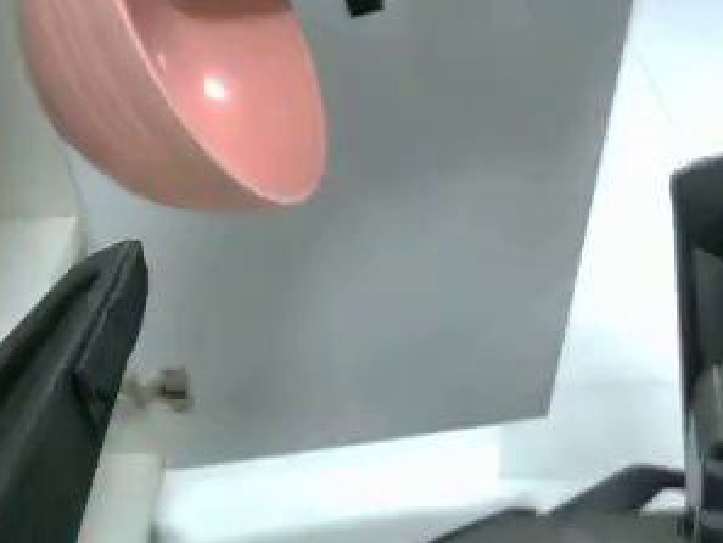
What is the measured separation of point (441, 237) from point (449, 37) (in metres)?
0.153

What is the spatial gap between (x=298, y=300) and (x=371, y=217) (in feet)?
0.298

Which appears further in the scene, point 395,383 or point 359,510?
point 359,510

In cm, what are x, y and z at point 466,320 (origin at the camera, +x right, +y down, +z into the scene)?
(8.8, 4.2, 66.0)

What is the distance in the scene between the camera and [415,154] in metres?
0.557

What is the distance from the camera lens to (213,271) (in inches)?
23.27

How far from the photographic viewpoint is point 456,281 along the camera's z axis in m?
0.631

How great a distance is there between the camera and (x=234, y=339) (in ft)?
2.079

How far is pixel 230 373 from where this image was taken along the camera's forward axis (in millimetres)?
654

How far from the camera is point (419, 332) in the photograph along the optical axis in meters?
0.657

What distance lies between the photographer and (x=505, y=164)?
1.883ft

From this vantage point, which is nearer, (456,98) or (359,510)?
(456,98)

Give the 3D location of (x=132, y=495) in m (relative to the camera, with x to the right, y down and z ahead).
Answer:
(-0.206, 0.205, 0.719)

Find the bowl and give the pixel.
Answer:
(169, 32)

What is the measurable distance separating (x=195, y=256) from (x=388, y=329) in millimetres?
167

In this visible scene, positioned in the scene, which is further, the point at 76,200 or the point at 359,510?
the point at 359,510

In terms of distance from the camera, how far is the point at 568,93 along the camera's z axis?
55.2cm

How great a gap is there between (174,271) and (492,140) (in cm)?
24.8
